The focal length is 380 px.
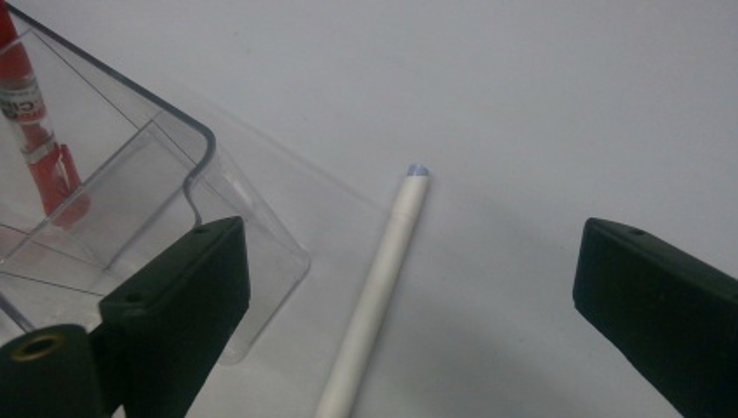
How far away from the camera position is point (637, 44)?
0.22 meters

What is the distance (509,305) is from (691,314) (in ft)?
0.35

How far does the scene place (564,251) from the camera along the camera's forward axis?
17.7 cm

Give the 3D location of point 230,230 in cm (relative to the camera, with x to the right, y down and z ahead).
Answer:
(-3.0, 0.5, 8.2)

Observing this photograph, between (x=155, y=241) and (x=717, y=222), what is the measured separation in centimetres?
27.4

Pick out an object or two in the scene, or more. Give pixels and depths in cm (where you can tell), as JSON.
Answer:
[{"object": "holder", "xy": [131, 175]}, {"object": "white pen", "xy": [378, 295], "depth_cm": 17.2}]

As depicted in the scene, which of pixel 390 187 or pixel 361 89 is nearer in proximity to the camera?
pixel 390 187

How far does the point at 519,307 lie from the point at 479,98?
116 mm

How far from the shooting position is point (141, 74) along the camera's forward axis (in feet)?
0.79

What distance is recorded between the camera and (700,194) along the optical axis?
7.19 inches

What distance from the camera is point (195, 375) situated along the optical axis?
6.8cm

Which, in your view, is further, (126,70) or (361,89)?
(126,70)

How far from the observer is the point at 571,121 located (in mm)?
204

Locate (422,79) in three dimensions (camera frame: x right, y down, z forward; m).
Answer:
(0.031, -0.076, 0.223)

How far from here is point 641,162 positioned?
7.53 inches

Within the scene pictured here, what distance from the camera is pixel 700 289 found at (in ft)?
0.21

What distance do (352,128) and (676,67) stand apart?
187 millimetres

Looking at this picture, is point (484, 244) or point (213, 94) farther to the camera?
point (213, 94)
